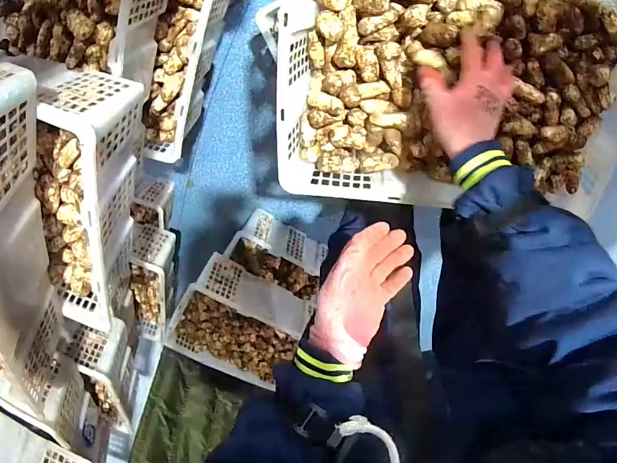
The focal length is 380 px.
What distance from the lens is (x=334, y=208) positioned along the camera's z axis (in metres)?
1.18

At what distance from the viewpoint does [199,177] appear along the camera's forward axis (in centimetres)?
110.6

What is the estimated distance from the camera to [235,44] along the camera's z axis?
33.73 inches

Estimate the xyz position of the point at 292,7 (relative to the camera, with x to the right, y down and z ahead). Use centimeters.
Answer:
(-3.2, -25.7, 38.6)

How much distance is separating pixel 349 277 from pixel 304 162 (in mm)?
226

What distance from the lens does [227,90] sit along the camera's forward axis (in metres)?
0.93

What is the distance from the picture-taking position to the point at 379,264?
0.43 meters

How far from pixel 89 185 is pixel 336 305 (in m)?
0.29

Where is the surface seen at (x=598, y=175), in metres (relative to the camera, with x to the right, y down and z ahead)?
(0.416, -0.092, 0.436)

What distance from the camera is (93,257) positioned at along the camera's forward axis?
16.35 inches

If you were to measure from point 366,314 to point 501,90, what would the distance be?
295 mm

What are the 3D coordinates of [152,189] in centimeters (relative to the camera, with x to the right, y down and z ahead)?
(-45.7, -12.3, 103.7)

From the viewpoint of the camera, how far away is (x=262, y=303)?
3.276 feet

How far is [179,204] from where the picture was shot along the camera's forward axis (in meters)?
1.17

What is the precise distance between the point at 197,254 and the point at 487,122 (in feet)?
3.52

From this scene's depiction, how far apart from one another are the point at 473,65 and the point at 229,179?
33.32 inches

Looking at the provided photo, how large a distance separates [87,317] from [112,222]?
6.54 inches

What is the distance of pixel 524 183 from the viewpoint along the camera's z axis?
31.2cm
